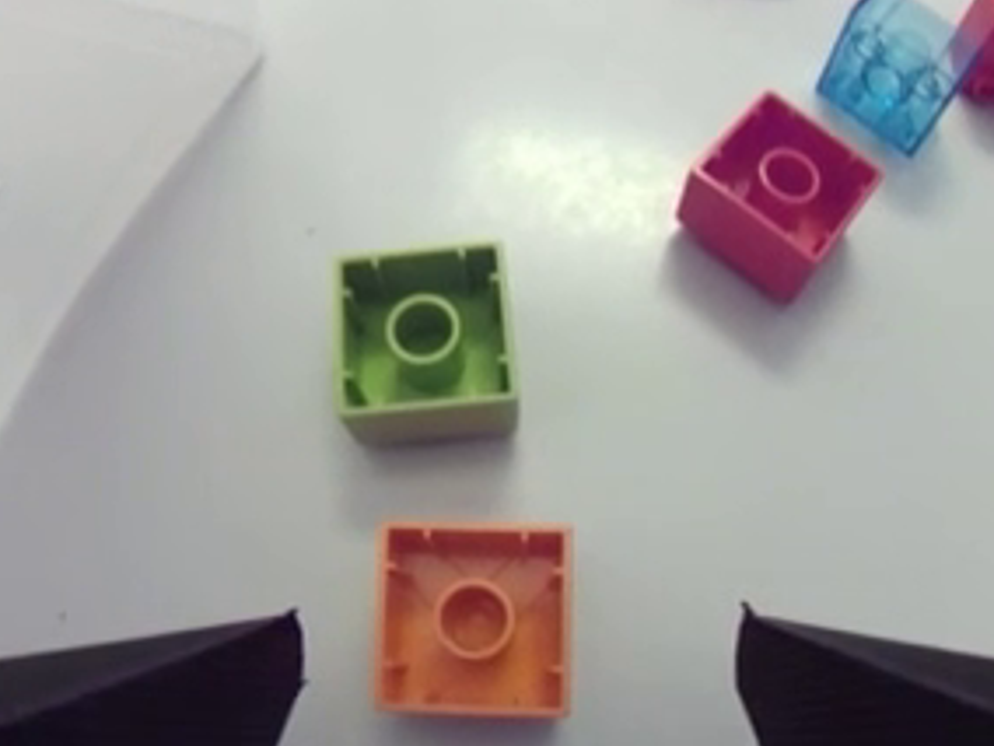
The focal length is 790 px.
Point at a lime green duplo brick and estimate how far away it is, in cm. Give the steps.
Pixel: (428, 369)
Opposite edges: (340, 350), (511, 338)
Apparent size = sqrt((511 - 340)^2 + (350 - 338)^2) = 171 px
Actual size ≈ 3.2 cm
Depth = focal length * actual size / apparent size = 790 * 3.2 / 171 = 14.8 cm
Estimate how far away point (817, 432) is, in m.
0.157
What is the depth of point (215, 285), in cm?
16.7
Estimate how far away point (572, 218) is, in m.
0.171
